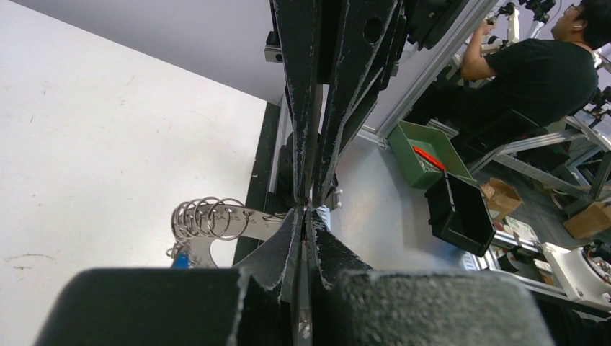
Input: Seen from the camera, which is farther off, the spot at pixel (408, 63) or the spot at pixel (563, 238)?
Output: spot at pixel (563, 238)
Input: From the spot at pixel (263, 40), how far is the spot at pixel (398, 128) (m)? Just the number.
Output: 0.419
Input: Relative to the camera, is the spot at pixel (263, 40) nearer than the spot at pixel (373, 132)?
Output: Yes.
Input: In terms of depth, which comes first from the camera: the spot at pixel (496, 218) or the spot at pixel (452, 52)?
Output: spot at pixel (452, 52)
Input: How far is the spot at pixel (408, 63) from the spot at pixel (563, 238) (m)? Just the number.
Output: 3.201
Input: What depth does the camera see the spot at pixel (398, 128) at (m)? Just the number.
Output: 0.855
